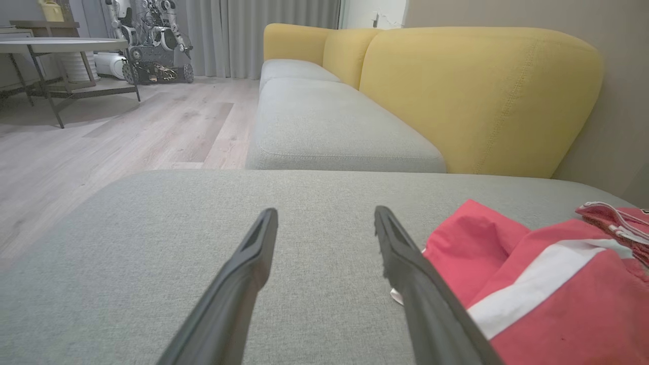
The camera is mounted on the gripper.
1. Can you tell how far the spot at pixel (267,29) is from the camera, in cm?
255.2 cm from the camera.
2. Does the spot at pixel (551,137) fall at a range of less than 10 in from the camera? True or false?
false
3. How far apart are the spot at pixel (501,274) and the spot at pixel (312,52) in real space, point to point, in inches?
Around 112.5 in.
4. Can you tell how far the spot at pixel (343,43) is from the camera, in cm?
190.1 cm from the camera.
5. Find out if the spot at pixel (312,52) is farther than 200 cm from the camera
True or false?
true
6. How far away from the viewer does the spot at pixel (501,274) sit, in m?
It's about 0.230 m away.
